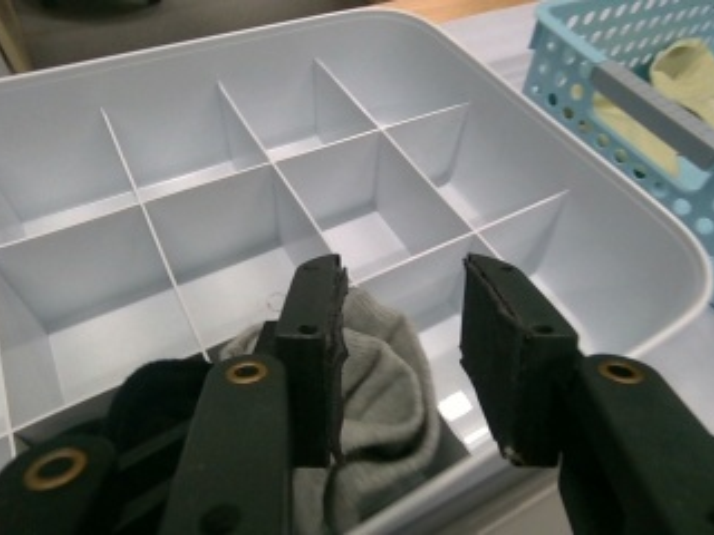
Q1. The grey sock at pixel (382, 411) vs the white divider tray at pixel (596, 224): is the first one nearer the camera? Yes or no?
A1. yes

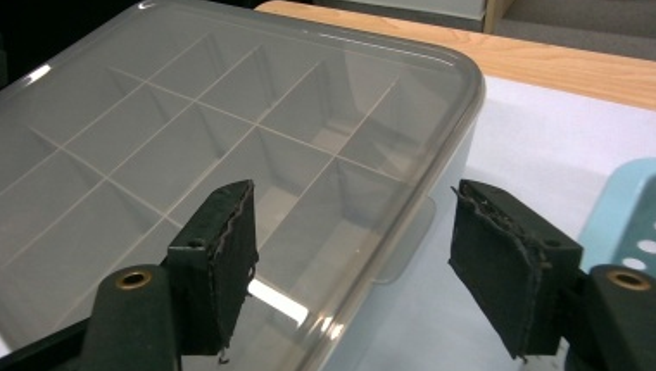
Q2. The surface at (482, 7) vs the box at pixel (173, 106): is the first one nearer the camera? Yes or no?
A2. no

